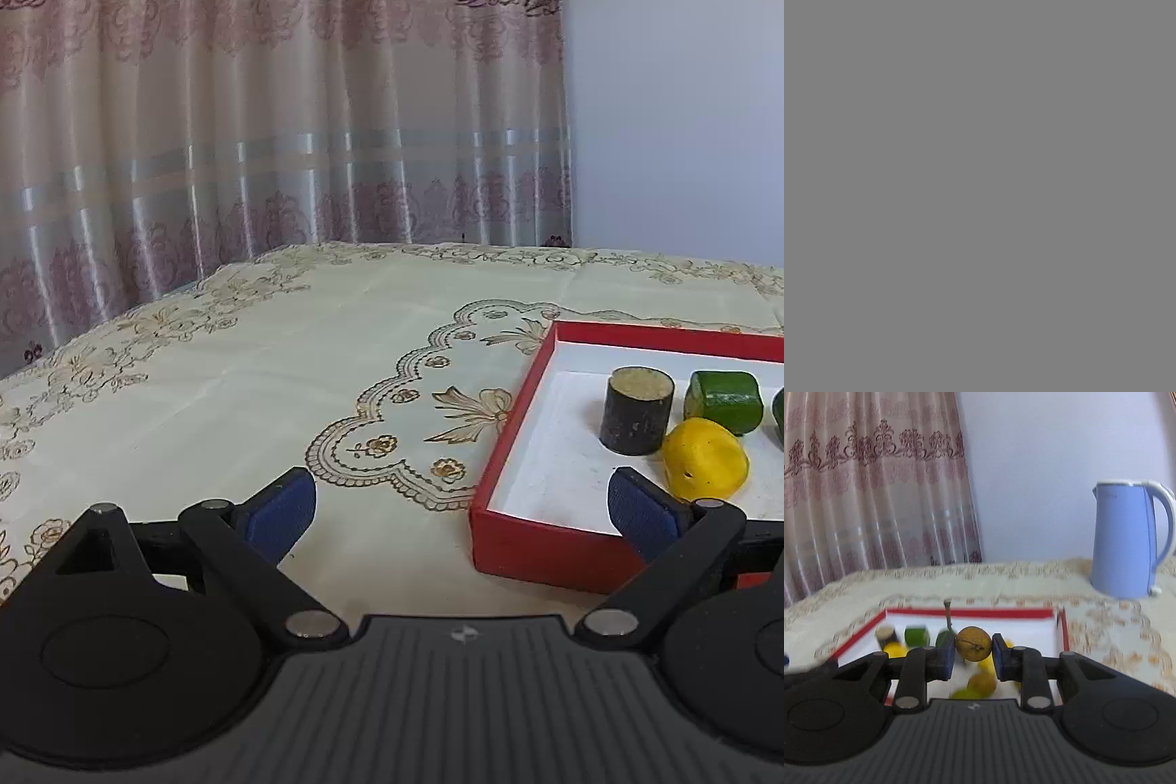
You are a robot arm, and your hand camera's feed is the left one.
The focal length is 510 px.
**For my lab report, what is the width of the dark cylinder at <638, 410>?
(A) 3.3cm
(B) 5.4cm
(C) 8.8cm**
A

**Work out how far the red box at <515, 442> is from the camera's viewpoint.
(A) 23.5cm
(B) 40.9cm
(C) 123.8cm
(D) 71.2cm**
A

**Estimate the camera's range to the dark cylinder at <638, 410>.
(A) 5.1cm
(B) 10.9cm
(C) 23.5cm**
C

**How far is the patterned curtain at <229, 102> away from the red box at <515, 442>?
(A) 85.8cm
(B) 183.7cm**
A

